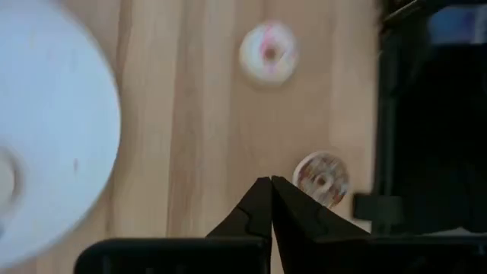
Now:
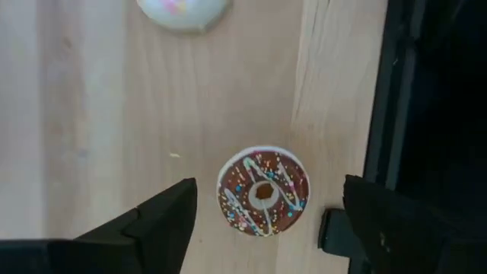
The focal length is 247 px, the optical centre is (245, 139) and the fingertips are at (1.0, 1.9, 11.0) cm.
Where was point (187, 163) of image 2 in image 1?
[269, 165]
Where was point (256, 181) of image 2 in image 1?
[318, 174]
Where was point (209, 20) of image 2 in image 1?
[285, 80]
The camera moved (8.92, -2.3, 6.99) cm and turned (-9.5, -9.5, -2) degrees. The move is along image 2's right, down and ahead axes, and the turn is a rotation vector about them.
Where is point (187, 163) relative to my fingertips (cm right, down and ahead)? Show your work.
In image 1: (269, 165)
Lens distortion: small
Corrected for the turn = (269, 165) rotated by (9.5, 9.5, 2) degrees = (311, 126)
Parallax in x = 311 − 187 = 124 px
Pixels from centre = 311 − 245 = 66 px
Depth = (focal length × move right − pixels from centre × move ahead) ÷ parallax = (247 × 8.92 − 66 × 6.99) ÷ 124 = (2203.24 − 461.34) ÷ 124 = 1741.9 ÷ 124 = 14.0 cm
Right of the camera = (x − centre x) × depth ÷ focal length = (187 − 245) × 14.0 ÷ 247 = -3.3 cm
Down from the camera = (y − centre y) × depth ÷ focal length = (163 − 139) × 14.0 ÷ 247 = 1.4 cm
From the fingertips = (right, down, depth) − fingertips = (-3.3, 1.4, 14.0) − (1.0, 1.9, 11.0) = (-4.3, -0.5, 3.0) cm
Would the fingertips close on that exact spot? no
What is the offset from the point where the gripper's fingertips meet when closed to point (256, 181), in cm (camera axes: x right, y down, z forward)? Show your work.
In image 1: (318, 174)
Lens distortion: small
Corrected for the turn = (318, 174) rotated by (9.5, 9.5, 2) degrees = (364, 137)
Parallax in x = 364 − 256 = 108 px
Pixels from centre = 364 − 245 = 119 px
Depth = (focal length × move right − pixels from centre × move ahead) ÷ parallax = (247 × 8.92 − 119 × 6.99) ÷ 108 = (2203.24 − 831.81) ÷ 108 = 1371.43 ÷ 108 = 12.7 cm
Right of the camera = (x − centre x) × depth ÷ focal length = (256 − 245) × 12.7 ÷ 247 = 0.6 cm
Down from the camera = (y − centre y) × depth ÷ focal length = (181 − 139) × 12.7 ÷ 247 = 2.2 cm
From the fingertips = (right, down, depth) − fingertips = (0.6, 2.2, 12.7) − (1.0, 1.9, 11.0) = (-0.4, 0.3, 1.7) cm
Would the fingertips close on that exact spot? no
